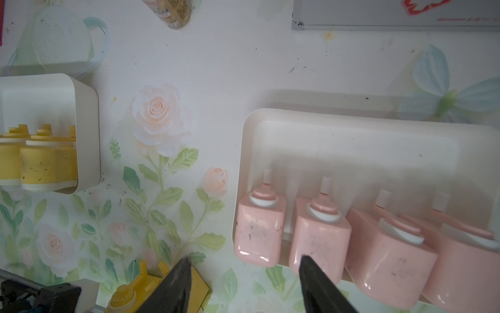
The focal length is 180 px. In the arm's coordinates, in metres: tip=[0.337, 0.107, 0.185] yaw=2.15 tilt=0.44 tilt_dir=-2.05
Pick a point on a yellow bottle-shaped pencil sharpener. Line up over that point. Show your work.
Yellow bottle-shaped pencil sharpener: at (49, 165)
Spot straight below the gripper: (267, 205)
Error right in the image ≈ -0.325 m
Error up in the image ≈ 0.033 m
Image right, in the arm's axes = (cos(yaw), sin(yaw)) = (cos(2.15), sin(2.15)) = (-0.547, 0.837)
Image up, in the arm's axes = (-sin(yaw), cos(yaw)) = (-0.837, -0.547)
Move = error right * image right + error up * image up = -0.325 * (-0.547, 0.837) + 0.033 * (-0.837, -0.547) = (0.150, -0.290) m
Goal = tip + move = (0.337, 0.107) + (0.150, -0.290) = (0.487, -0.183) m
Distance to move = sqrt(0.150^2 + (-0.290)^2) = 0.326 m
Lined up already (within 0.02 m)? 0.326 >= 0.02, so no
